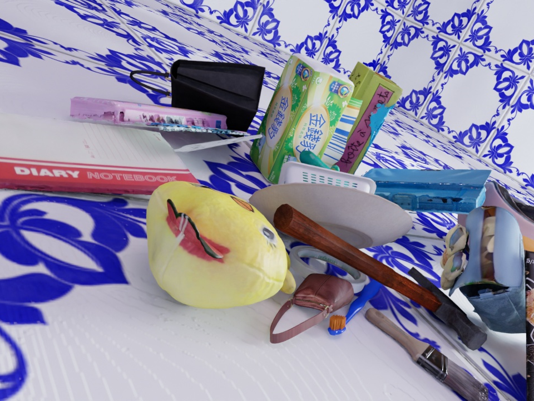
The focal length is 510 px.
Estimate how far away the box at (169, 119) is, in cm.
71.0
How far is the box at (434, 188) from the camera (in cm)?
87.2
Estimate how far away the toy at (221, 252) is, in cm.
46.1
